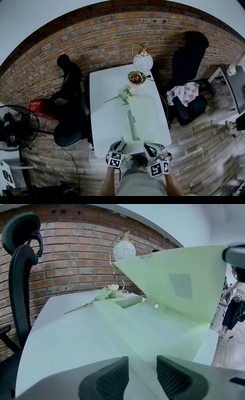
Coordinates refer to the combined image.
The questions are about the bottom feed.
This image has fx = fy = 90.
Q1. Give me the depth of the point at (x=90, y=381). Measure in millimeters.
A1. 54 millimeters

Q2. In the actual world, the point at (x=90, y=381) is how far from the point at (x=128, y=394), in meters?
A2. 0.097 meters

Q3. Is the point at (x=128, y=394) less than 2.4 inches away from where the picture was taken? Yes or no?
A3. no

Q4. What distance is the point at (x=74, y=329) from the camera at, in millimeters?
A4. 255 millimeters

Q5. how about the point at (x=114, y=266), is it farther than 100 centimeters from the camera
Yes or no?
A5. no

